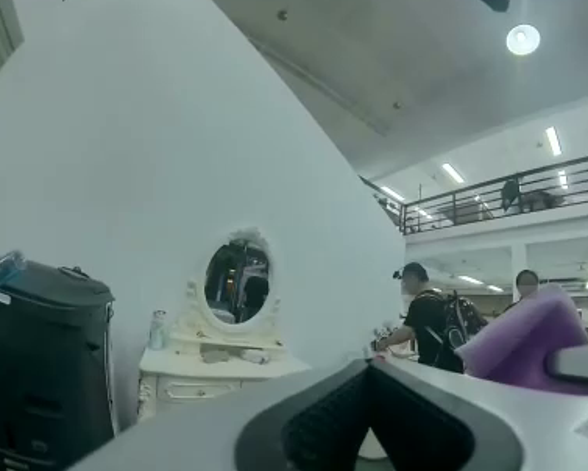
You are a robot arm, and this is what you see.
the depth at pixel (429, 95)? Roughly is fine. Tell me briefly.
13 feet, roughly.
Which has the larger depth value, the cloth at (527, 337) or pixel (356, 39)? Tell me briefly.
Pixel (356, 39) is the farther one.
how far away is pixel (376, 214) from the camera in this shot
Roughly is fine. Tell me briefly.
About 8 feet.
